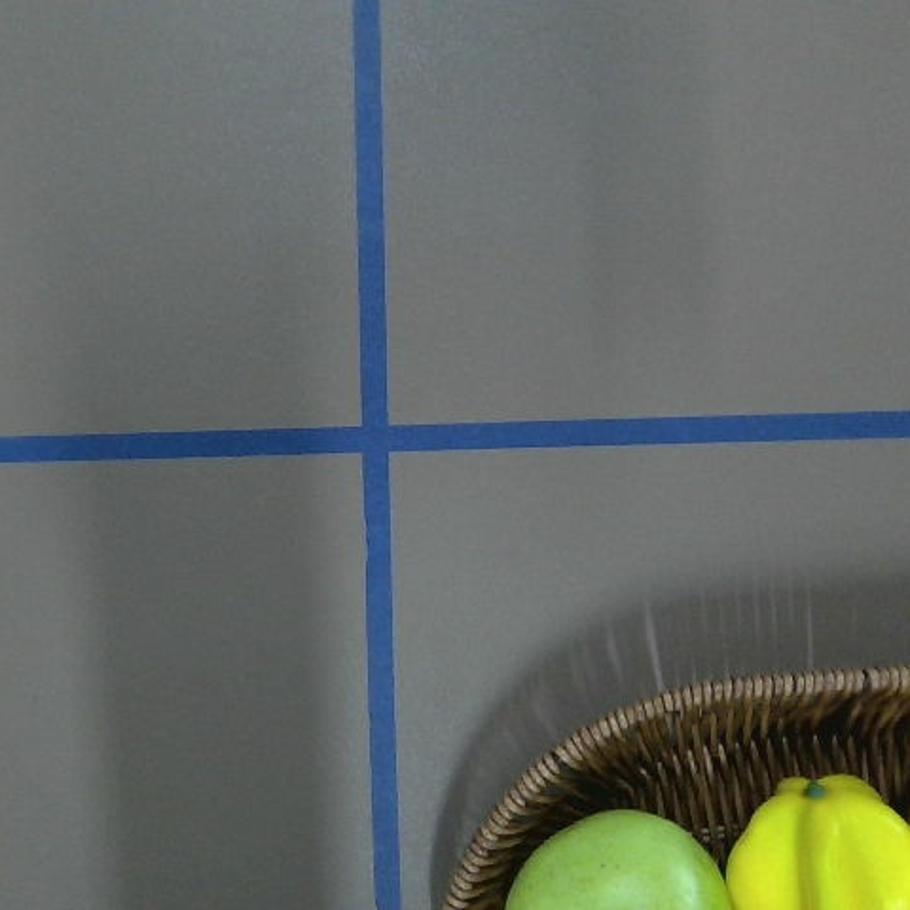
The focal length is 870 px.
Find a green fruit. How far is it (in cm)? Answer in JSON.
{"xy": [624, 857], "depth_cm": 27.8}
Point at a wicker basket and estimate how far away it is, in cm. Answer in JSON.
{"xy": [696, 753], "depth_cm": 31.8}
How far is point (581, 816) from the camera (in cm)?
31.8
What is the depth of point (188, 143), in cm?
32.6
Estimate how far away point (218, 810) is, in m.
0.340
